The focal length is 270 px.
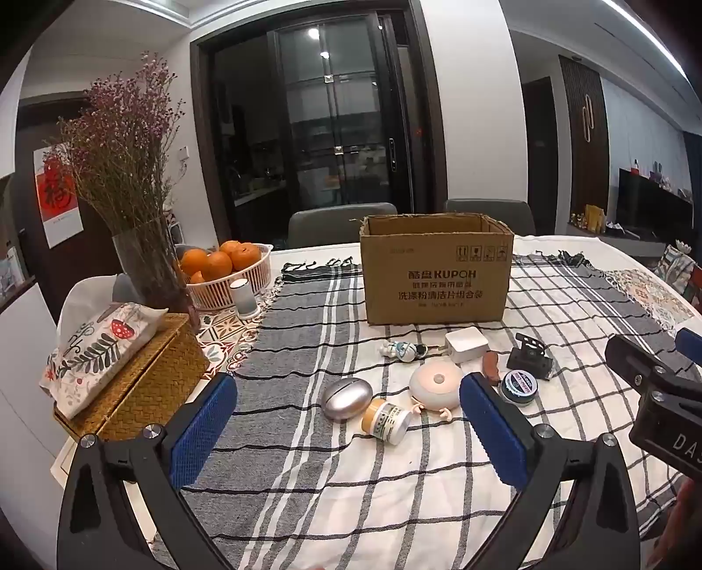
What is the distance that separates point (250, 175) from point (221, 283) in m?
1.848

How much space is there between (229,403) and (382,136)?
69.12 inches

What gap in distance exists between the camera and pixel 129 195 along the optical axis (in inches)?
12.74

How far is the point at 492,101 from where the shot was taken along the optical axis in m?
1.151

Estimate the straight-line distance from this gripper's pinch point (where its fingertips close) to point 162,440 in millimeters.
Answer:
91

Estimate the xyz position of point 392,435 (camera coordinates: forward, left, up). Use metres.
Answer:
(0.239, -0.044, -0.134)

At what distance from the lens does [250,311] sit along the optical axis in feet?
1.699

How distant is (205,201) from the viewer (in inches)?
63.88

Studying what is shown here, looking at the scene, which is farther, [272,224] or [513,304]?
[272,224]

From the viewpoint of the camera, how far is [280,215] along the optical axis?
217.8cm

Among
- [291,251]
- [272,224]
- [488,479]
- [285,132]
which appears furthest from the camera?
[272,224]

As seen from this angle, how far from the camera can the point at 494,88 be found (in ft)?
3.614

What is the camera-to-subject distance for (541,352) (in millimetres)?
290

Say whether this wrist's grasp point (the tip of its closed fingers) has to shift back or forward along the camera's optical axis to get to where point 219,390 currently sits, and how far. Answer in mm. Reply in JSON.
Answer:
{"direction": "back", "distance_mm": 41}

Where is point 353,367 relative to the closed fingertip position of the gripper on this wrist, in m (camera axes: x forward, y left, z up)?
(0.237, -0.008, -0.062)

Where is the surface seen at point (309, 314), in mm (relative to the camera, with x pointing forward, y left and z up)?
(506, 73, -30)

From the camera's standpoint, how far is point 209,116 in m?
1.380

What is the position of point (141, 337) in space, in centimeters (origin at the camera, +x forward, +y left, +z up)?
(29.1, 28.5, -5.5)

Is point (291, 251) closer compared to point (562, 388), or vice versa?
point (562, 388)

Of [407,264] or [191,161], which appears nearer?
[407,264]

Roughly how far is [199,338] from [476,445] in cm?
50.1

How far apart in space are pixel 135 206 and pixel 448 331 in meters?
0.573

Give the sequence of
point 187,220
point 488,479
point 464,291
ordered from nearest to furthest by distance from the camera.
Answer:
point 488,479, point 464,291, point 187,220

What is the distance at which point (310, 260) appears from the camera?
761mm

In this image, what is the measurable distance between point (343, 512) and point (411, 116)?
6.105 feet

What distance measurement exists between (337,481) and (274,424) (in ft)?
0.351

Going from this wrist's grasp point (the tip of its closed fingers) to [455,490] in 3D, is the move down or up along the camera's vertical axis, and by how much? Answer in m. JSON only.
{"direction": "down", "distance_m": 0.147}
